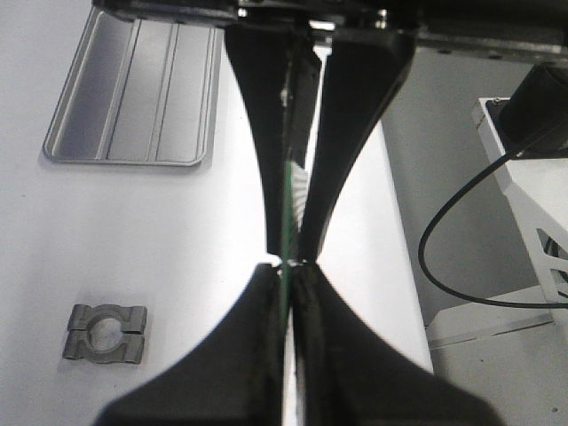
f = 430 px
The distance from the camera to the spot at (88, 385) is 0.301 meters.
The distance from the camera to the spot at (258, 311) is 0.096 meters.
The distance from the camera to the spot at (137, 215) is 0.376 meters.
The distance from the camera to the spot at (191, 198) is 0.389 meters.
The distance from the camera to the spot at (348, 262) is 0.368 meters.
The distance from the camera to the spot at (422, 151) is 1.294 meters.
